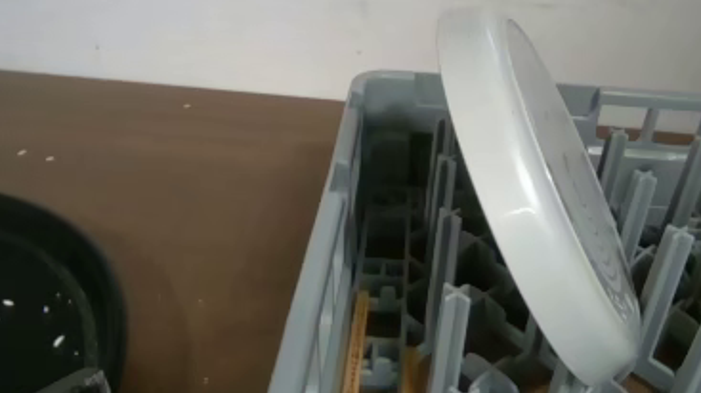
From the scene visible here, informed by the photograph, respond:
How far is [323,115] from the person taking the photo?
0.602 meters

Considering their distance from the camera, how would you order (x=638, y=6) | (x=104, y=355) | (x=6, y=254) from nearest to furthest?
(x=104, y=355)
(x=6, y=254)
(x=638, y=6)

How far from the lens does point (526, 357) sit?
1.028 ft

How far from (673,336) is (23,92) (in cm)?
60.4

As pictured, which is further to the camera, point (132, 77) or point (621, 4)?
point (132, 77)

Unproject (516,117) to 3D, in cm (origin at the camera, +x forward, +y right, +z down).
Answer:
(21.3, 5.9, -2.8)

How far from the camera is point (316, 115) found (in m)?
0.601

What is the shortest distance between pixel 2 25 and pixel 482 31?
57.8 centimetres

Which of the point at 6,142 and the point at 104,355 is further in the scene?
the point at 6,142

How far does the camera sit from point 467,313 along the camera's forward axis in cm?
23.7

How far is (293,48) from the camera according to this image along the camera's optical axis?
614mm

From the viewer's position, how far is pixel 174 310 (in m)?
0.367

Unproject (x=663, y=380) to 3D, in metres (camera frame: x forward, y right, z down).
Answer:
(0.308, 0.162, 0.095)

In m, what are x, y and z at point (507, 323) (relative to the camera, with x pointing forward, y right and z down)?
(0.333, 0.086, 0.069)

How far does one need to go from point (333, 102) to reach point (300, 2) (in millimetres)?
101

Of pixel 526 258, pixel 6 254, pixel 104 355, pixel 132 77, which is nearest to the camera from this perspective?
pixel 526 258

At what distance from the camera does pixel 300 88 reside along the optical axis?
634mm

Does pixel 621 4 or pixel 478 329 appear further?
pixel 621 4

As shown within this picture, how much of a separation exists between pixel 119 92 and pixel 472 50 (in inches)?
19.19

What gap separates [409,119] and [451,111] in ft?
0.675

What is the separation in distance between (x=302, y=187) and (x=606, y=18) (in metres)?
0.327

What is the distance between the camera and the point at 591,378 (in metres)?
0.227

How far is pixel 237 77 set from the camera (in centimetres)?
63.7
